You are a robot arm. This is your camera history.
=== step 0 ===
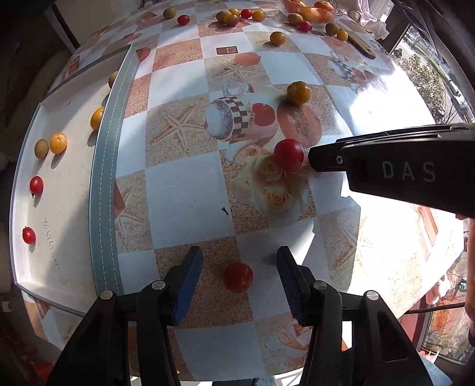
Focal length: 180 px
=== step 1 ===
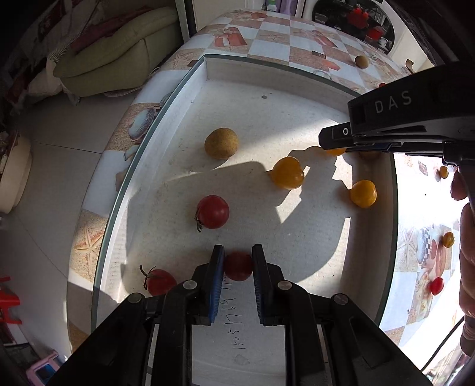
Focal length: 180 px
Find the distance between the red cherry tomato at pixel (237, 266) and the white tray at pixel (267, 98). 16.6 centimeters
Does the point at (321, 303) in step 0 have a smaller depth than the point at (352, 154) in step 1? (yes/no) Yes
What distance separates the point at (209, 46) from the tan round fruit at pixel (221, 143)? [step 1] 21.3 centimeters
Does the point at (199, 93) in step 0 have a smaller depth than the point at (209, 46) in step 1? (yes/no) Yes
